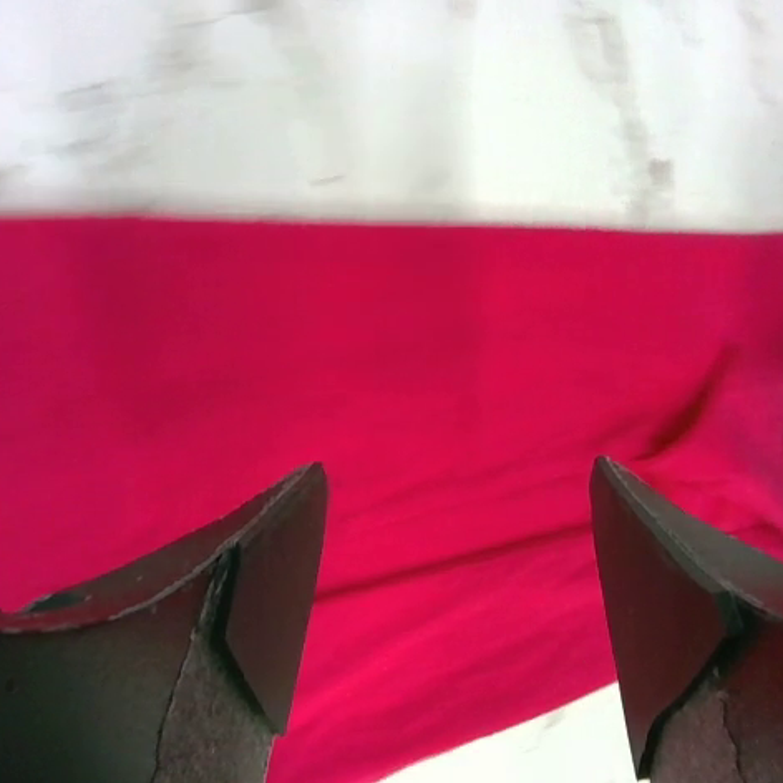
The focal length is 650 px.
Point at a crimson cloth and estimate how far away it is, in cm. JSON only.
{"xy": [130, 370], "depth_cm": 19.5}
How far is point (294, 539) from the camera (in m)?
0.120
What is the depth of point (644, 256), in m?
0.305
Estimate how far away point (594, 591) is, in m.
0.326
